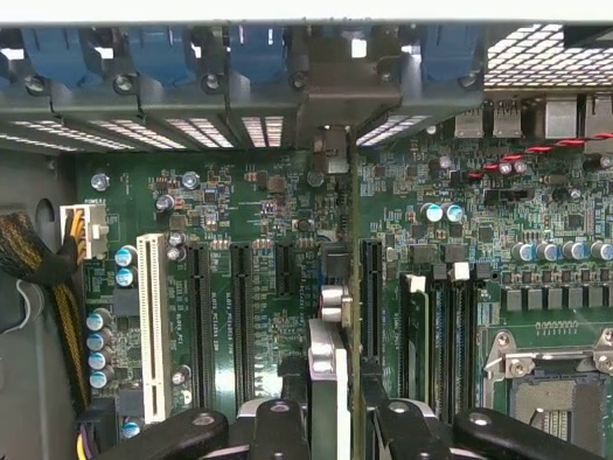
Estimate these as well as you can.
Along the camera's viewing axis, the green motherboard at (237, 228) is 21.9 centimetres out.
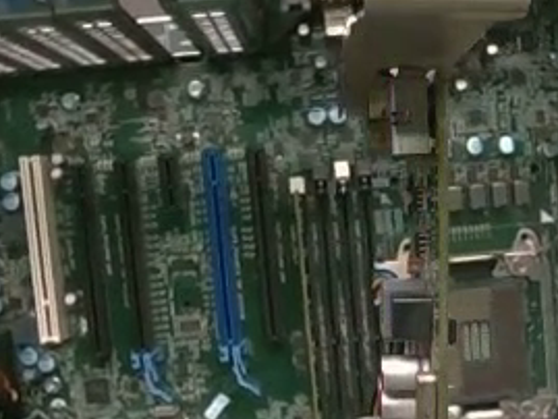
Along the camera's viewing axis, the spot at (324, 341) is 38.5 centimetres out.
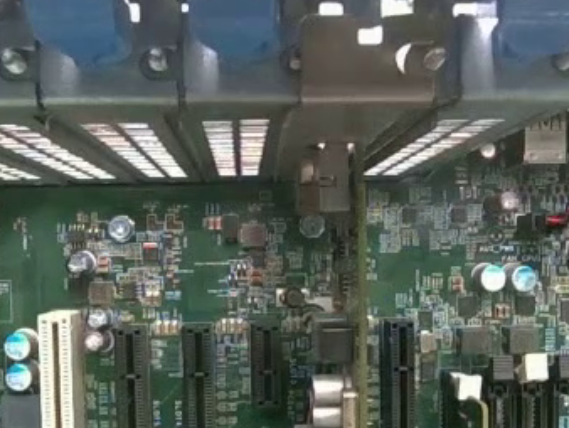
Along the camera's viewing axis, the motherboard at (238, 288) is 20.6 centimetres out.
